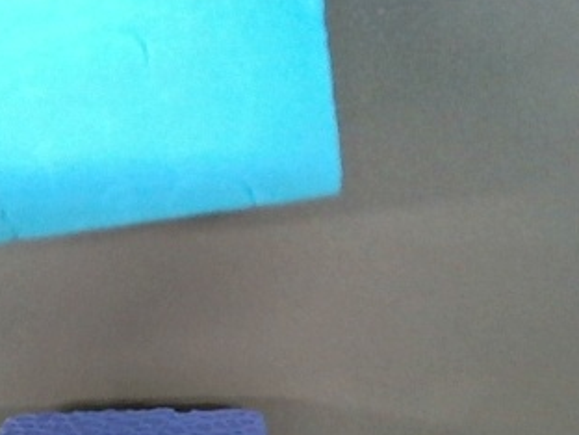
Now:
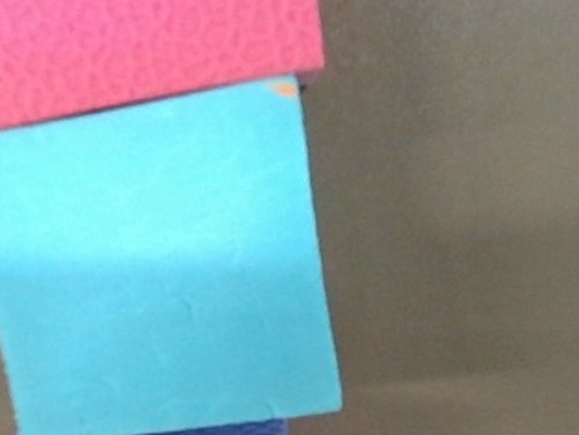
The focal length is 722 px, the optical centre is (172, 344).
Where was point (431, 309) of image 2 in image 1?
[459, 29]
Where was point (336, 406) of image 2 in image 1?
moved
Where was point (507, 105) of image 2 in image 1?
out of view
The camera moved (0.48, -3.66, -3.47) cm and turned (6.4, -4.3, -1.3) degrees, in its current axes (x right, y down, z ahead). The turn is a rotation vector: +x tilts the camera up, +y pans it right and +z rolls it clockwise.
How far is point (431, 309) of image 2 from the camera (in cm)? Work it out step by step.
Same point in image 1: (459, 29)
Lens distortion: small
With the camera's turn undone = (459, 29) rotated by (-6.4, 4.3, 1.3) degrees = (517, 119)
Shift in y = 119 - 309 = -190 px
Pixels from centre = 119 - 344 = -225 px
Depth = (focal length * move down - pixels from centre * move ahead) / shift = (722 * (-3.66) - (-225) * (-3.47)) / (-190) = (-2642.52 - 780.75) / (-190) = -3423.27 / (-190) = 18.0 cm
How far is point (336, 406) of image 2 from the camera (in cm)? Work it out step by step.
Same point in image 1: it moved, so can't triangulate
Depth by eye ~ 12.7 cm
